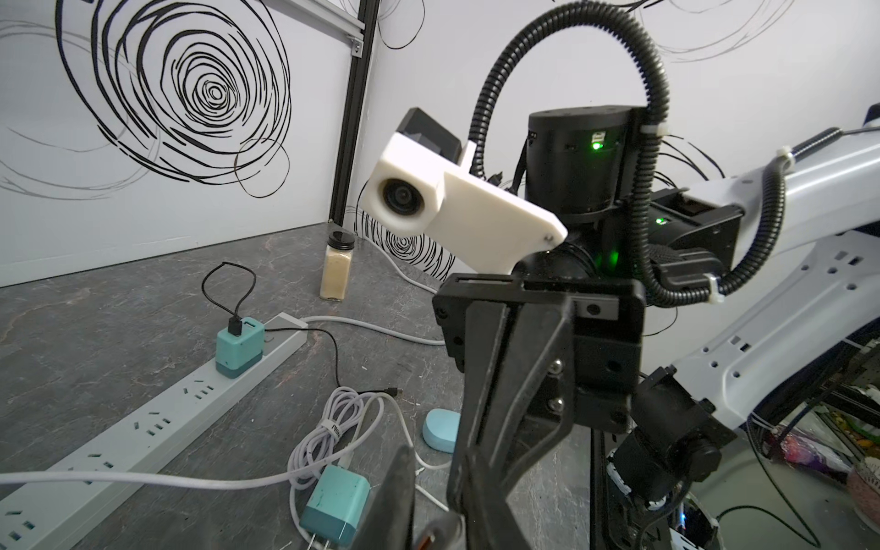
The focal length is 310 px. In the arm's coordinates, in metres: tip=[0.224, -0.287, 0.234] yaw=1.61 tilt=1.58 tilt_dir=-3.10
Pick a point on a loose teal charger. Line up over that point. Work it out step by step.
Loose teal charger: pixel (333, 505)
Going straight down, the gripper lands: below the image
Gap right in the image ≈ -0.029 m
Gap up in the image ≈ 0.087 m
Image right, in the arm's axes = (cos(yaw), sin(yaw)) = (cos(1.61), sin(1.61)) = (-0.039, 0.999)
Image up, in the arm's axes = (-sin(yaw), cos(yaw)) = (-0.999, -0.039)
Move = gap right · image right + gap up · image up = -0.029 · (-0.039, 0.999) + 0.087 · (-0.999, -0.039) = (-0.086, -0.032) m
Goal = tip + move = (0.224, -0.287) + (-0.086, -0.032) = (0.138, -0.319) m
Length of the move = √((-0.086)² + (-0.032)²) = 0.092 m
Lined up before moving (within 0.02 m)? 0.092 ≥ 0.02, so no
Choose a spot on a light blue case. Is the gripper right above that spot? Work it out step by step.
Light blue case: pixel (441, 431)
Going straight down, the gripper lands: below the image
Gap right in the image ≈ 0.068 m
Gap up in the image ≈ 0.181 m
Image right, in the arm's axes = (cos(yaw), sin(yaw)) = (cos(1.61), sin(1.61)) = (-0.039, 0.999)
Image up, in the arm's axes = (-sin(yaw), cos(yaw)) = (-0.999, -0.039)
Move = gap right · image right + gap up · image up = 0.068 · (-0.039, 0.999) + 0.181 · (-0.999, -0.039) = (-0.183, 0.061) m
Goal = tip + move = (0.224, -0.287) + (-0.183, 0.061) = (0.041, -0.226) m
Length of the move = √((-0.183)² + 0.061²) = 0.193 m
Lined up (within 0.02 m)? 0.193 ≥ 0.02, so no
